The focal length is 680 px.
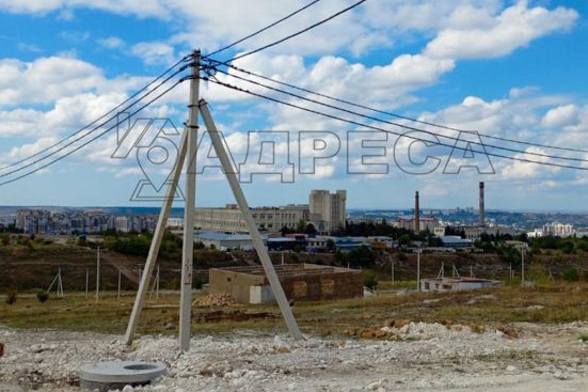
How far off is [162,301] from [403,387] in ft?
101

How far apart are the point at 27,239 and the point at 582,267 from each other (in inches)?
2454

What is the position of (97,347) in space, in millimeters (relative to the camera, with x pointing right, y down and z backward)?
(-4265, 3288, -15188)

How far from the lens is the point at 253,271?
43842 millimetres

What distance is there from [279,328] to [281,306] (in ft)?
15.2

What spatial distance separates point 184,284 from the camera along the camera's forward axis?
47.2 ft

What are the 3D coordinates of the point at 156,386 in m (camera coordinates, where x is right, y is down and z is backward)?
(-2.18, 3.01, -11.08)

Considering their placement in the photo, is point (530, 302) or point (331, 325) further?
point (530, 302)

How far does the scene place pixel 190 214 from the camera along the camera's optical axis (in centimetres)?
1428

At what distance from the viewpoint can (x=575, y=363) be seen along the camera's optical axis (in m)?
12.8

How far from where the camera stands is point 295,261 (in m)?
70.8

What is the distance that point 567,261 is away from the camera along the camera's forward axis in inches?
3033

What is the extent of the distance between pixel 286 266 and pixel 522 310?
25.6 m

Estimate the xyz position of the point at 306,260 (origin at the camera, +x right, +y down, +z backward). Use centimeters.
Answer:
(138, 659, -7060)

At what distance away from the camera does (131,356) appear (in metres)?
14.0

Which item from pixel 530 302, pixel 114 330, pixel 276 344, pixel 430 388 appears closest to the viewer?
pixel 430 388

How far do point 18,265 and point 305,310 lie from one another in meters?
40.2

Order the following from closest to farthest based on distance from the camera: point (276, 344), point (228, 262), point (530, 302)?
point (276, 344) → point (530, 302) → point (228, 262)

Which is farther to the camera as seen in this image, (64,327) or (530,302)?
(530,302)

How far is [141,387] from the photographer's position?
36.7 ft

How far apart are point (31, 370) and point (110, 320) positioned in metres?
10.8

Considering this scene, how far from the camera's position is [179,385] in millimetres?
11107

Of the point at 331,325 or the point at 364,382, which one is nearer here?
the point at 364,382
